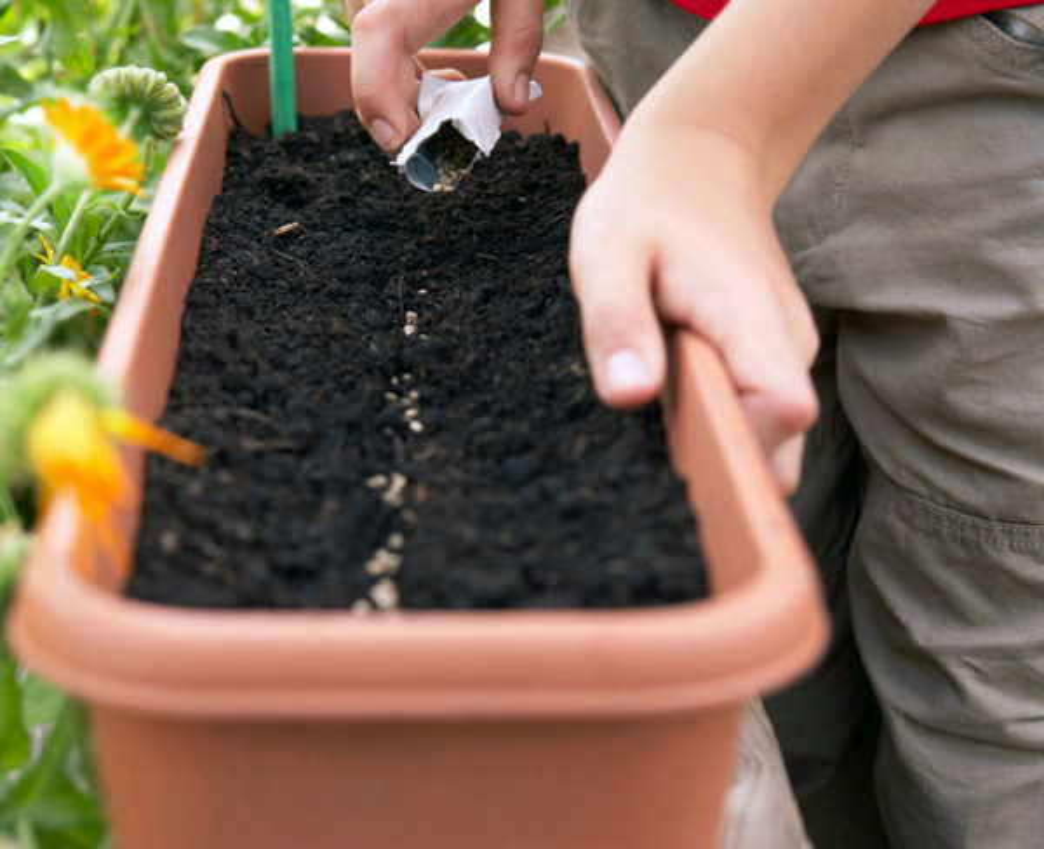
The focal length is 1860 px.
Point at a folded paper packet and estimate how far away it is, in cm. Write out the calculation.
Pixel: (451, 131)
Endpoints: (413, 183), (489, 79)
Span in pixels = √((489 - 413)² + (183 - 79)²) = 129 px
Physical span ≈ 5.1 cm
Depth = focal length × physical span / span in pixels = 1860 × 5.1 / 129 = 73.5 cm
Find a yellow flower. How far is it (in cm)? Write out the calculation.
Pixel: (94, 460)
Endpoints: (39, 413), (133, 494)
Span in pixels = √((133 - 39)² + (494 - 413)²) = 124 px
Physical span ≈ 2.7 cm
Depth = focal length × physical span / span in pixels = 1860 × 2.7 / 124 = 40.5 cm
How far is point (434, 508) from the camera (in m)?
0.489
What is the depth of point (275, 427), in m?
0.526
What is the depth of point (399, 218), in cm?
73.0
